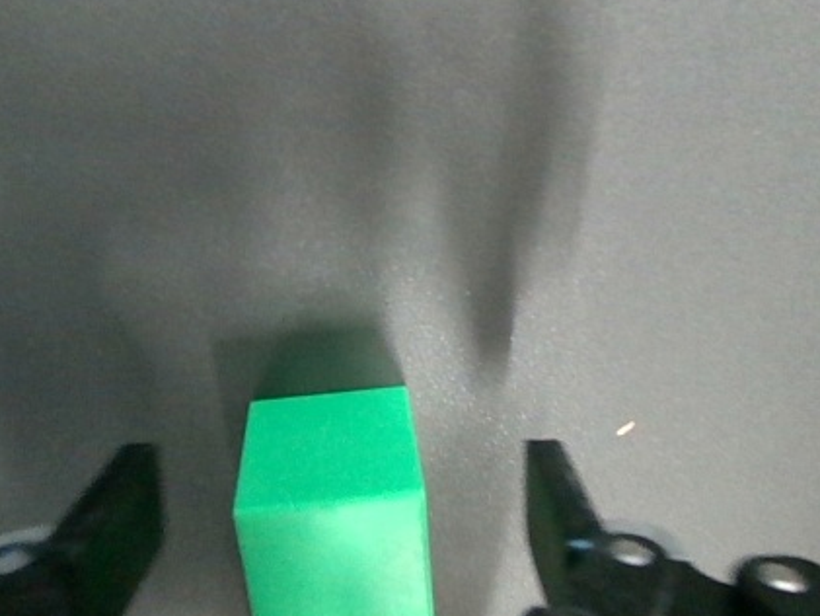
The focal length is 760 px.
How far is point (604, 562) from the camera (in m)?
0.11
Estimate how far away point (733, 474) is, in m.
0.18
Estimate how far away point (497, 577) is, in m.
0.19
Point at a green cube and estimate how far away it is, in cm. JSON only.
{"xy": [332, 511], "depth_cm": 13.5}
